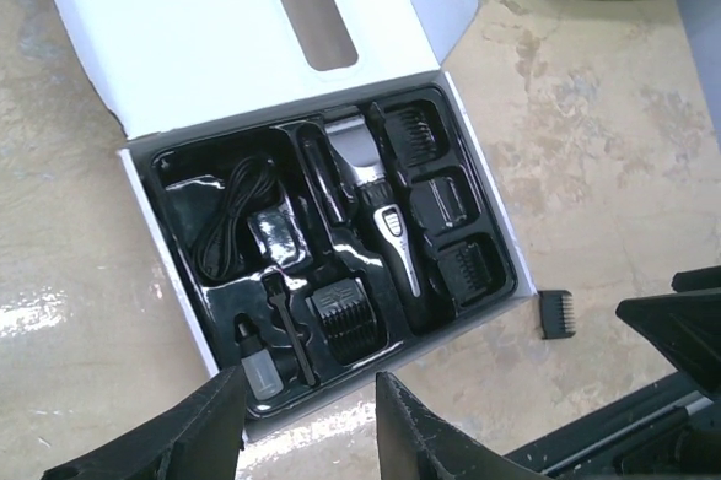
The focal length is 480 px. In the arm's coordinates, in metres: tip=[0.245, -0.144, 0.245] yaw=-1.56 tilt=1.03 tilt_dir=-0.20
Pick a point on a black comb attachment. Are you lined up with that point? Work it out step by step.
Black comb attachment: pixel (555, 303)
Where the gripper would land if it went straight down: (220, 370)
Error right in the image ~ 0.328 m
Error up in the image ~ 0.068 m
Image right, in the arm's axes = (cos(yaw), sin(yaw)) = (cos(-1.56), sin(-1.56)) = (0.011, -1.000)
Image up, in the arm's axes = (-sin(yaw), cos(yaw)) = (1.000, 0.011)
Move = error right * image right + error up * image up = 0.328 * (0.011, -1.000) + 0.068 * (1.000, 0.011) = (0.072, -0.327) m
New position = tip + move = (0.245, -0.144) + (0.072, -0.327) = (0.317, -0.471) m
Distance to move = sqrt(0.072**2 + (-0.327)**2) = 0.335 m
Lined up (within 0.02 m)? 0.335 >= 0.02, so no
